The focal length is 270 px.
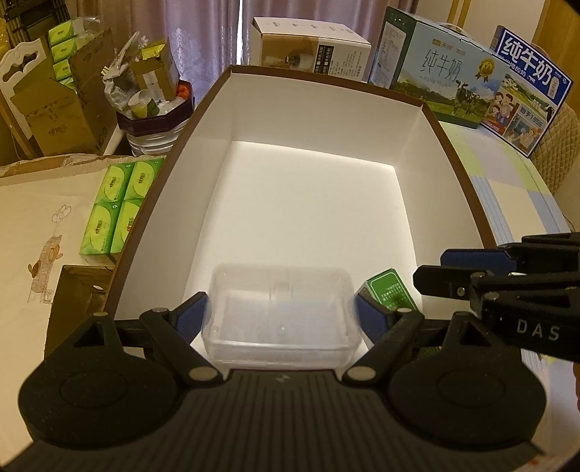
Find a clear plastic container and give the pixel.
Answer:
[281, 319]

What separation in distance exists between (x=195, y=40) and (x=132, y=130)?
2.257 ft

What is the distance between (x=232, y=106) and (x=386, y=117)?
0.190 m

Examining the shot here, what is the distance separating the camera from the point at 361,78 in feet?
1.289

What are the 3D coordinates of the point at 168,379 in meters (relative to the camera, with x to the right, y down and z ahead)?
(-0.028, 0.037, 0.055)

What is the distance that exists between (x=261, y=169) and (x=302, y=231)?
0.100 m

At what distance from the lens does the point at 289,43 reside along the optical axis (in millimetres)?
325

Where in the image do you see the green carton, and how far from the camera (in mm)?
[389,292], 189 mm

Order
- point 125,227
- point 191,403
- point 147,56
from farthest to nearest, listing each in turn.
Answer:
point 147,56 → point 125,227 → point 191,403

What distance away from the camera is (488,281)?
3.95 inches

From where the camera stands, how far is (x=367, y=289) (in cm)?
19.5

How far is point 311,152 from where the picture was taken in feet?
1.159

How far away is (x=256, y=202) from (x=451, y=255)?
0.205 meters

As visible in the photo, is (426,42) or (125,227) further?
(125,227)

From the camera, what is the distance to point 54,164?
0.666 m

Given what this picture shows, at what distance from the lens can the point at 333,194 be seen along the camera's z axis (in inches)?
12.39

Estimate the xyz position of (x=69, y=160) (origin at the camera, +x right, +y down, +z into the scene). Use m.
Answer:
(-0.719, -0.233, 0.678)

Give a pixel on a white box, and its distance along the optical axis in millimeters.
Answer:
(308, 47), 335 millimeters

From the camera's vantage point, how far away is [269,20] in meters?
0.358

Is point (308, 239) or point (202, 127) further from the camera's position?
point (308, 239)
